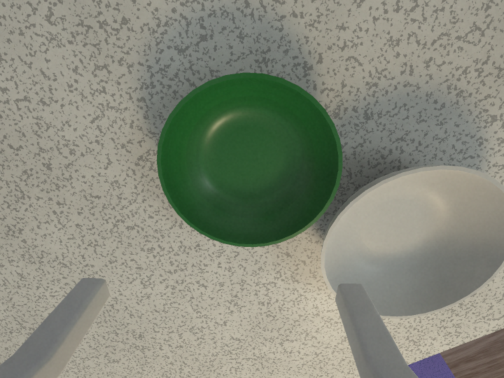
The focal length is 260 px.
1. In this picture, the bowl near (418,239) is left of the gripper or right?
right
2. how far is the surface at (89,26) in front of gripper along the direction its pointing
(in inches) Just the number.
5.8
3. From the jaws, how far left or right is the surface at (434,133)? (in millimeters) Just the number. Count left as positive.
-159
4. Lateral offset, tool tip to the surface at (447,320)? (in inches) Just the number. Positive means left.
-9.5
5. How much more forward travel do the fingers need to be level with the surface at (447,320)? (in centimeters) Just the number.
14.6
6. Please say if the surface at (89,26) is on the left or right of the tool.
left
